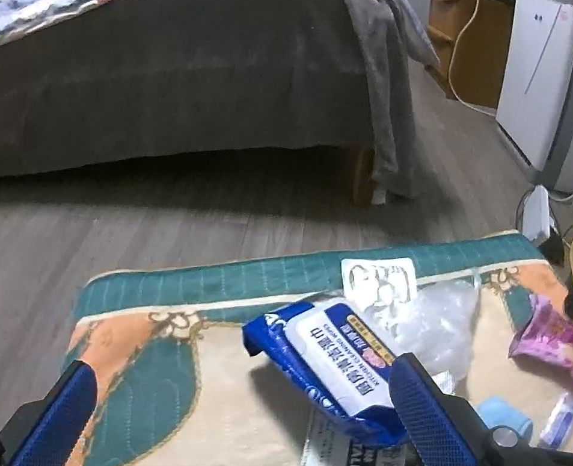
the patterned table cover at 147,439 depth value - 226 mm
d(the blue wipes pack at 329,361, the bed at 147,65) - 684 mm
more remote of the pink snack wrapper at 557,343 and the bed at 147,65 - the bed
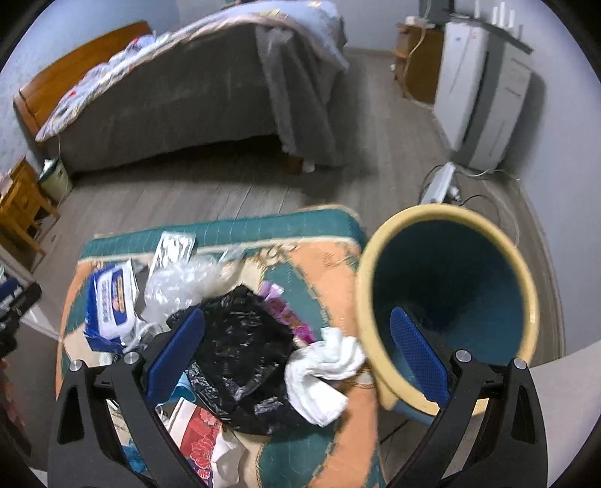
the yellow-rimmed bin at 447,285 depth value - 339 mm
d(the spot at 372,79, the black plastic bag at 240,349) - 1806 mm
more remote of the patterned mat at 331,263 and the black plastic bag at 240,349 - the patterned mat
